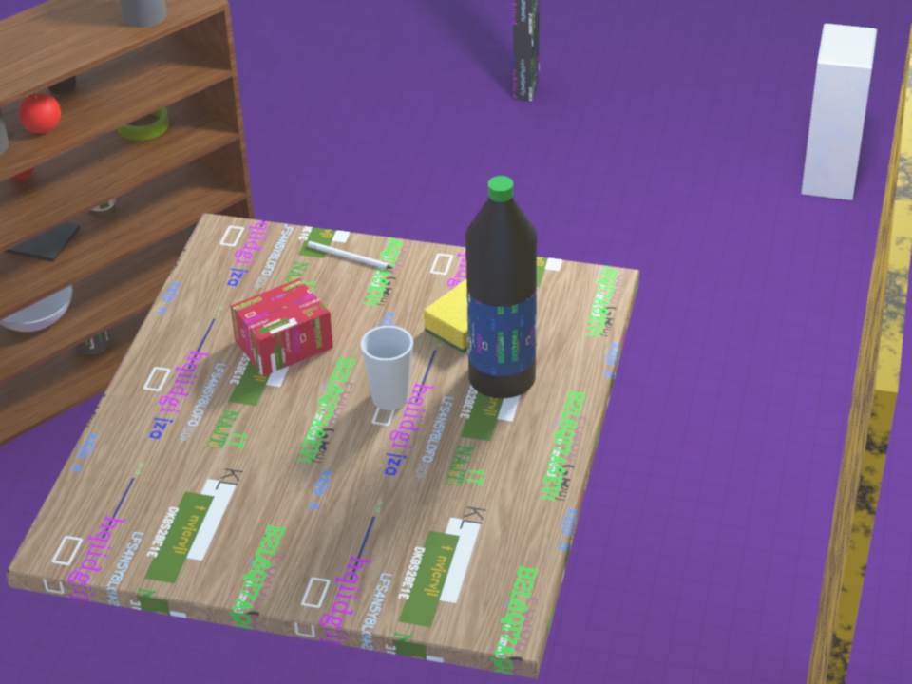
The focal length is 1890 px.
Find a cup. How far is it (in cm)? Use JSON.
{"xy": [388, 365], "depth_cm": 235.1}
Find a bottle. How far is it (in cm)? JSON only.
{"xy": [501, 295], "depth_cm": 231.1}
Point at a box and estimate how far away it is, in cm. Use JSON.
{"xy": [281, 327], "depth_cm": 244.3}
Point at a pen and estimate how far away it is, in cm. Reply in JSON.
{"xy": [350, 256], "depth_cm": 264.2}
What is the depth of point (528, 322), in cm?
236.0
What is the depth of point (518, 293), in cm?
231.5
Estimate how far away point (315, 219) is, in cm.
403.9
